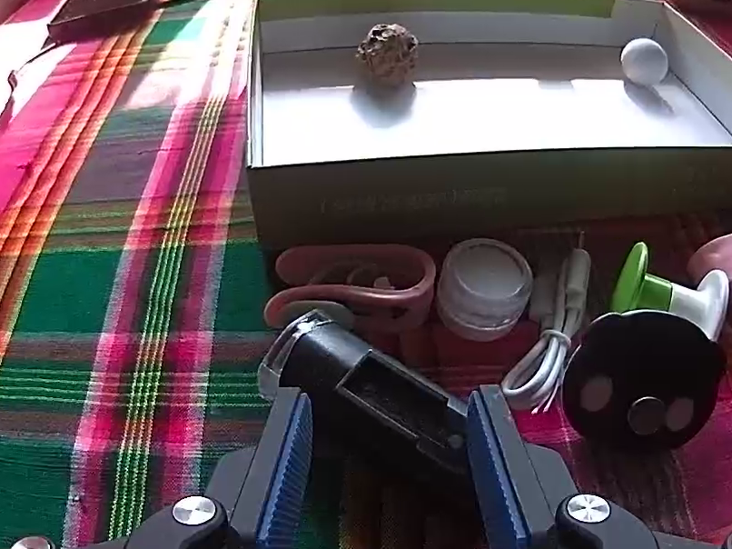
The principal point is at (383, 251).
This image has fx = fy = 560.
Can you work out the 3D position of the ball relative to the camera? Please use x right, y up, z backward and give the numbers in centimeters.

(13.9, 10.6, -26.4)

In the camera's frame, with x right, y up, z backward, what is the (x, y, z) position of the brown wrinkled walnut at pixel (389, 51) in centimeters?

(0.1, 9.3, -23.7)

